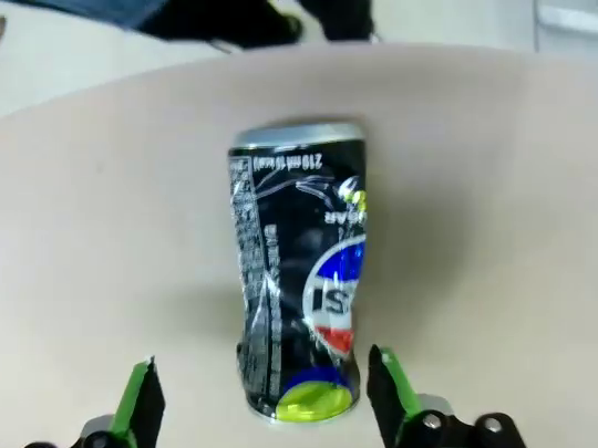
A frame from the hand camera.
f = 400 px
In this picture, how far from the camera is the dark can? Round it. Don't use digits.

thirteen centimetres

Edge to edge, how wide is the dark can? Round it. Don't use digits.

four centimetres

